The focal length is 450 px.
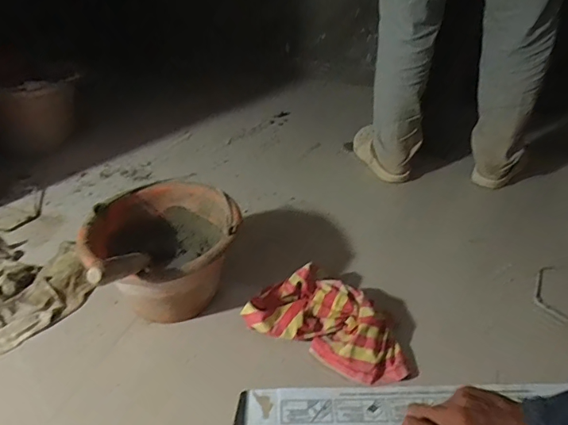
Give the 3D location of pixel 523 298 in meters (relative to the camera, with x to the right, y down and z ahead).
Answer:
(0.437, 0.157, 0.805)

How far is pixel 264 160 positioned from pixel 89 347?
27.26 inches

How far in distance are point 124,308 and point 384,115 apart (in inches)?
26.98

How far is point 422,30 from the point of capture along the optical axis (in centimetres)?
87.9

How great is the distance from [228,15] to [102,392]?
1330 mm

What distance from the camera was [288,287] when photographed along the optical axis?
760 millimetres

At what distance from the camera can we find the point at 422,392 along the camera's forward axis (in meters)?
0.66

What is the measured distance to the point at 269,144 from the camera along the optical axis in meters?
1.28

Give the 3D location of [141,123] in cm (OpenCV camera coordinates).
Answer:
(-38.6, -24.4, 124.8)

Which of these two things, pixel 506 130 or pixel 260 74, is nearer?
pixel 506 130

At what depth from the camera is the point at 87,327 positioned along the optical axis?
2.512ft

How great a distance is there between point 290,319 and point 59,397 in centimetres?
35.5

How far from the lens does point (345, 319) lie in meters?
0.75

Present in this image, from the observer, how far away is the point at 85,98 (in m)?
1.19

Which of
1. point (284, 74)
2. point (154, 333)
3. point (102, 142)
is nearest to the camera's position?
point (154, 333)

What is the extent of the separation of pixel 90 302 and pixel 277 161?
0.64m

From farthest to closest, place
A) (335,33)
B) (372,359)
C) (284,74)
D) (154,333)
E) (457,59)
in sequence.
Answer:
1. (284,74)
2. (335,33)
3. (457,59)
4. (154,333)
5. (372,359)

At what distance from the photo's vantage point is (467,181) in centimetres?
113.9

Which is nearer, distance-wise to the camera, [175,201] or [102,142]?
[175,201]

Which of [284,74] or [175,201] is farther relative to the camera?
[284,74]

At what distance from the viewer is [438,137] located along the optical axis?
4.555 ft

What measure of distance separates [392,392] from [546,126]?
40.76 inches

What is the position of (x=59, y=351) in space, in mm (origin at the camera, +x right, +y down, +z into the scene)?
(-355, 221, 730)
